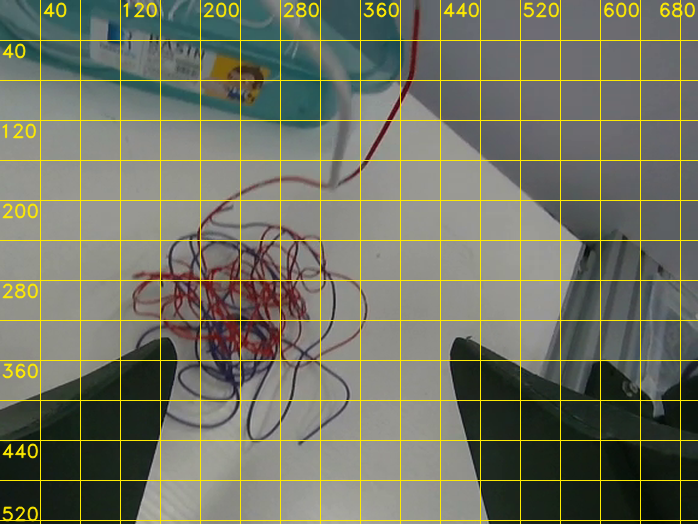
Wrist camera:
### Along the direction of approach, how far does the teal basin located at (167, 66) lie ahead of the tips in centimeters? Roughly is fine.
It's 27 centimeters.

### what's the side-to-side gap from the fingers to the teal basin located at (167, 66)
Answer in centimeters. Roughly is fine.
Best guess: 11 centimeters left.

